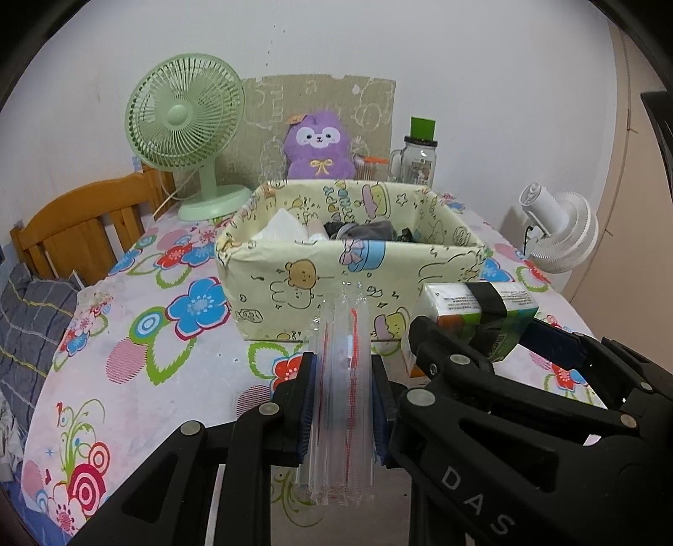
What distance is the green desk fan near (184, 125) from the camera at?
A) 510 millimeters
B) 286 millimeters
B
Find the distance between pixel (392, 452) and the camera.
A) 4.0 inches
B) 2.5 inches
B
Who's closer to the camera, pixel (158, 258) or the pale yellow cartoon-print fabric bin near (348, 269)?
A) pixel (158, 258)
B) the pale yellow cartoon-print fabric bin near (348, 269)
B
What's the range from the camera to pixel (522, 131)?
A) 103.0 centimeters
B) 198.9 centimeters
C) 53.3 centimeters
C
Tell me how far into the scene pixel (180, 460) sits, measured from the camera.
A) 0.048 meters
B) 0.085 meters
A
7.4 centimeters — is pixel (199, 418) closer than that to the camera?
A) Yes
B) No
B
